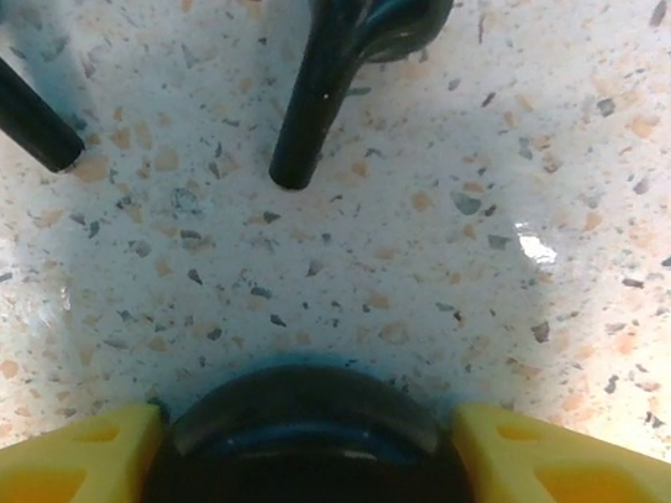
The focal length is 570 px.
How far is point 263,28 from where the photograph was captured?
71 millimetres

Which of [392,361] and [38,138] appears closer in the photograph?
[38,138]

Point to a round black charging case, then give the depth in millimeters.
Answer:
(306, 496), 73 millimeters

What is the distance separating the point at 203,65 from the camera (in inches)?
2.83

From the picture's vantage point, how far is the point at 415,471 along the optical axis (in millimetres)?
76

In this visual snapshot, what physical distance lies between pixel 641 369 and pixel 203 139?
7.7 centimetres

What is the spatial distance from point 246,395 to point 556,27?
6.3 centimetres

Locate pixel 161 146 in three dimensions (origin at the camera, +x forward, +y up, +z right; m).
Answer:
(0.076, 0.014, -0.024)

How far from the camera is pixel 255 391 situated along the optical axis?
0.255 ft

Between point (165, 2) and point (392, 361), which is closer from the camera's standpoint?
point (165, 2)

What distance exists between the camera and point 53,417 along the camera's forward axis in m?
0.092

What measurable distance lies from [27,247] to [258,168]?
36mm

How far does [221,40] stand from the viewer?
0.071 metres

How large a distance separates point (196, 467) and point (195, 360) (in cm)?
1.9

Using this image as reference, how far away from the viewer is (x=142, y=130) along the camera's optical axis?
75 mm

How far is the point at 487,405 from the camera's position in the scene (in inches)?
3.61

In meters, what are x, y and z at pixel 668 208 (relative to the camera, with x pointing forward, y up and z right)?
(0.084, 0.006, 0.047)
